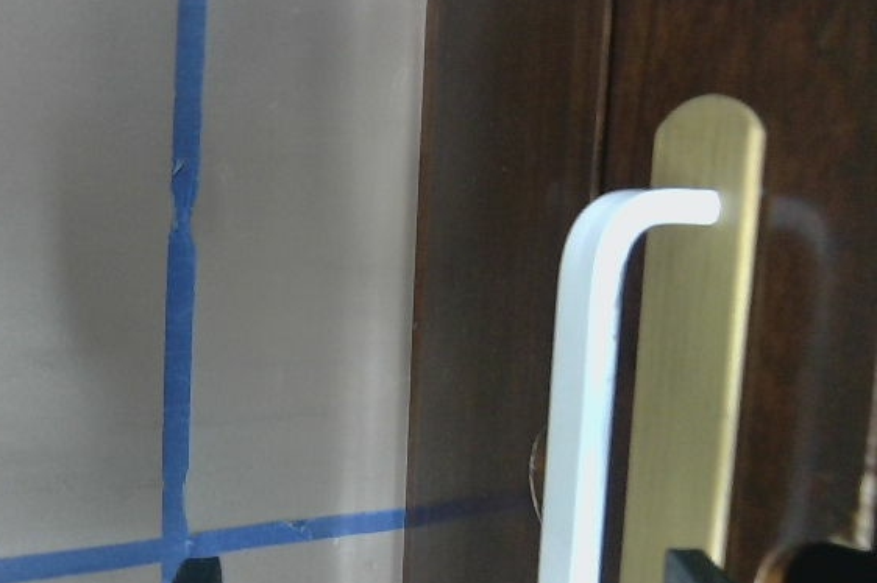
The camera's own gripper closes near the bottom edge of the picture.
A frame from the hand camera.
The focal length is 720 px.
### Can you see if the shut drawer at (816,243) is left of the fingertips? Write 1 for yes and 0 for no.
0

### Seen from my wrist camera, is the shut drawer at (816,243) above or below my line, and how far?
Target offset 7.2 cm up.

